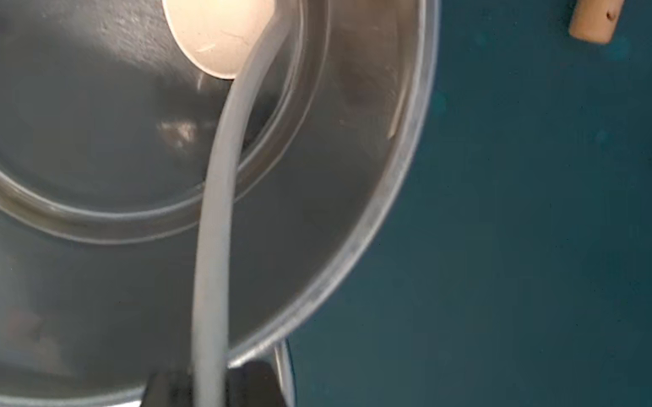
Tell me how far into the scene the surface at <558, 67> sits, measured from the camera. The depth is 0.403 m.
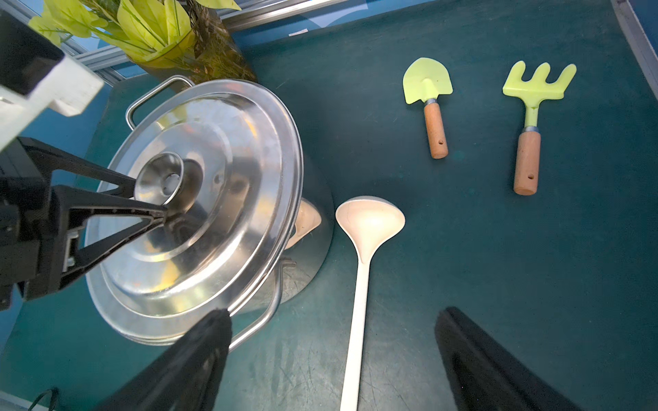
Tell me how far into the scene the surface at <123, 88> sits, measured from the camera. The depth is 0.672 m.
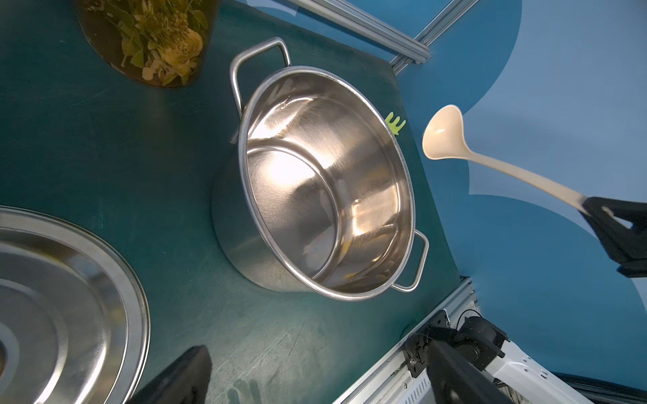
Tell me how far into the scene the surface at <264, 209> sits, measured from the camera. The depth is 0.372 m.
